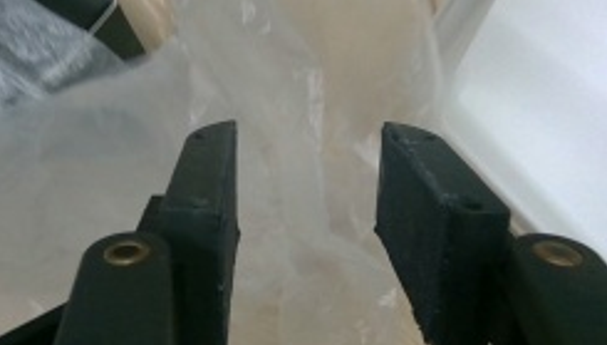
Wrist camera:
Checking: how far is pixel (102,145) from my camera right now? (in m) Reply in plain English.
From the lens, pixel (102,145) is about 0.172 meters away.
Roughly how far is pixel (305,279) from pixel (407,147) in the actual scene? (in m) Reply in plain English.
The vector from pixel (305,279) to pixel (407,147) has a length of 0.087 meters.
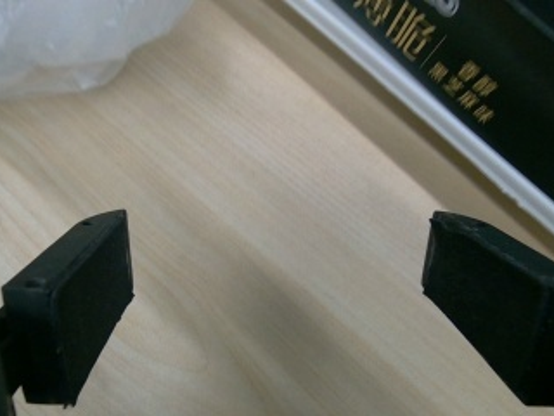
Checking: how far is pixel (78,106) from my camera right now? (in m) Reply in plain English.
From the lens, pixel (78,106) is about 0.160 meters away.
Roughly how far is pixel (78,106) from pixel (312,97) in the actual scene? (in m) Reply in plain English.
The vector from pixel (78,106) to pixel (312,97) has a length of 0.105 meters.
